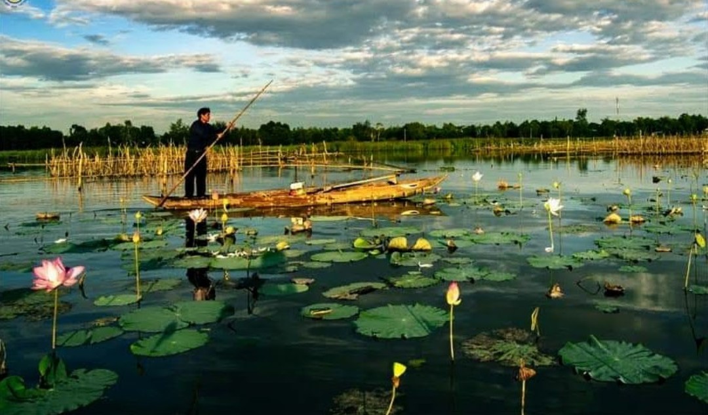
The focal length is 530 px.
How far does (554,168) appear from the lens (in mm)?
28391

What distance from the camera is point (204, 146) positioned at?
11.8 meters

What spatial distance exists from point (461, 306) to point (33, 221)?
940cm

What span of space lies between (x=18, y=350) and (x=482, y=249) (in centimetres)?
516

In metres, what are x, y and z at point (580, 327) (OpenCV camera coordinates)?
(1.68, 0.89, 3.95)

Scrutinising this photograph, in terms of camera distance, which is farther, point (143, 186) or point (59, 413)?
point (143, 186)

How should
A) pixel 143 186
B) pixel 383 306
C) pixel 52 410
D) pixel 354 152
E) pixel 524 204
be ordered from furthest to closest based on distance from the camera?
1. pixel 354 152
2. pixel 143 186
3. pixel 524 204
4. pixel 383 306
5. pixel 52 410

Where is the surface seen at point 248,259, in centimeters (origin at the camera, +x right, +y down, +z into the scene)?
(-118, 58, 596)

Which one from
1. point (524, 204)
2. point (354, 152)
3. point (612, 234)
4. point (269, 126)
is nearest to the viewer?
point (612, 234)

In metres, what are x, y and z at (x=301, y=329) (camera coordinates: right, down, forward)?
(-0.40, 0.93, 4.08)

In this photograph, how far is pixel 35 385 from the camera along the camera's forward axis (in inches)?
123

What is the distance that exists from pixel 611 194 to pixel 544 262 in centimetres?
952

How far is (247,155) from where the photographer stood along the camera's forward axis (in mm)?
40656

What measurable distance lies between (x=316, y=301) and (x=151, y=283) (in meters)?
1.77

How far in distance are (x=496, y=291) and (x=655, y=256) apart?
2.46 metres

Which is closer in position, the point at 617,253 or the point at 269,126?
the point at 617,253

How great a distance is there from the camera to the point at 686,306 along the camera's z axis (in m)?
4.45

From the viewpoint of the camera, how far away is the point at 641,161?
32500 millimetres

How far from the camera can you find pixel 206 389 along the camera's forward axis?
3.10 meters

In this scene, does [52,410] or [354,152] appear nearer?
[52,410]

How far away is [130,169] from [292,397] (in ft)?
89.4

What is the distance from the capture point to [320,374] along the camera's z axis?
10.8 ft

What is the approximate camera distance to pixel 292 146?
60.2 m
